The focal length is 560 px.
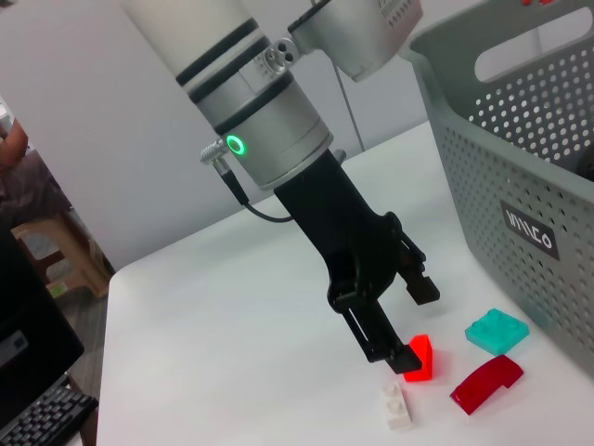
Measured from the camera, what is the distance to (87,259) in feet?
7.158

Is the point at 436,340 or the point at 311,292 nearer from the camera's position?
the point at 436,340

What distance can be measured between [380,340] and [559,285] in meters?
0.116

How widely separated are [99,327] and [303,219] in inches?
74.83

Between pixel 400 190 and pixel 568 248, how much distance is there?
13.62 inches

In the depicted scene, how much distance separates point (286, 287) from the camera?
55.9 cm

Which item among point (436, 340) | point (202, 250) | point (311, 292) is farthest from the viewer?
point (202, 250)

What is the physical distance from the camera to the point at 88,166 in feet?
2.313

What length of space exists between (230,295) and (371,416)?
0.783ft

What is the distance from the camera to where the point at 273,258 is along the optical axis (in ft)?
2.019

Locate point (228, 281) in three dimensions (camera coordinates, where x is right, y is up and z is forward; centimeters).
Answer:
(-8.0, -6.0, 61.0)

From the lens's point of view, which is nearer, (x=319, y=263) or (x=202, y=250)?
(x=319, y=263)

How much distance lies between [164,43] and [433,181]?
0.390m

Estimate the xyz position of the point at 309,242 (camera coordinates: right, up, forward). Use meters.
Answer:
(0.007, -0.018, 0.616)

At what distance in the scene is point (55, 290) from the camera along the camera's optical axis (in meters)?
2.206

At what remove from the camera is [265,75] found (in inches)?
12.70

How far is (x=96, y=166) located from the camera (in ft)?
2.319

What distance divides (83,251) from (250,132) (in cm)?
202.6

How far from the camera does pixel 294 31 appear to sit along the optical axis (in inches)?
13.38

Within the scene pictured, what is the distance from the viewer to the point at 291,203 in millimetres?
355

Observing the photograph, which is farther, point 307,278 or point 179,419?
point 307,278

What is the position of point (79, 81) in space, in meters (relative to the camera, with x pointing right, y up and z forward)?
(-0.259, 0.168, 0.658)

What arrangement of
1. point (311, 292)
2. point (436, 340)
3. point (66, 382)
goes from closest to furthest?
point (436, 340), point (311, 292), point (66, 382)
